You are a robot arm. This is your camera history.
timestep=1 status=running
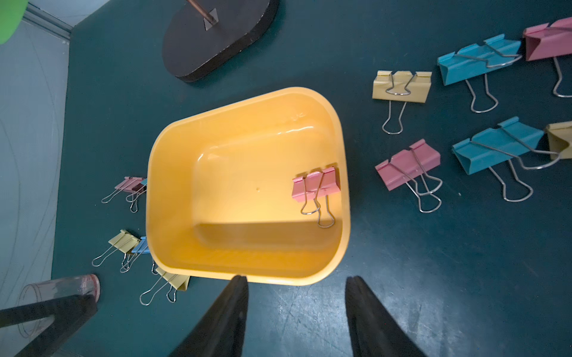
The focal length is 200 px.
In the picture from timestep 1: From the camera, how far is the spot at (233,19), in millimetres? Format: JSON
{"value_mm": 299}

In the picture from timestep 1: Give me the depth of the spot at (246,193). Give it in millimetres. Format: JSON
{"value_mm": 275}

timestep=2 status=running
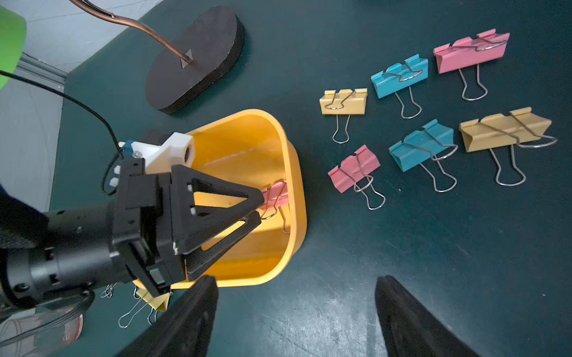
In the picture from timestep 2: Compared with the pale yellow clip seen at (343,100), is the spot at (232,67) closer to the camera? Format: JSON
{"value": false}

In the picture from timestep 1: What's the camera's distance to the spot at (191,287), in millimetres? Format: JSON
{"value_mm": 296}

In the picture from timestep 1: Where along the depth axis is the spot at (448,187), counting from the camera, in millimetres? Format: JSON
{"value_mm": 193}

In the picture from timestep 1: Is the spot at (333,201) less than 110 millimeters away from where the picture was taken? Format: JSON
{"value": false}

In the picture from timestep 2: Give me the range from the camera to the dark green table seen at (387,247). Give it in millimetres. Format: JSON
{"value_mm": 208}

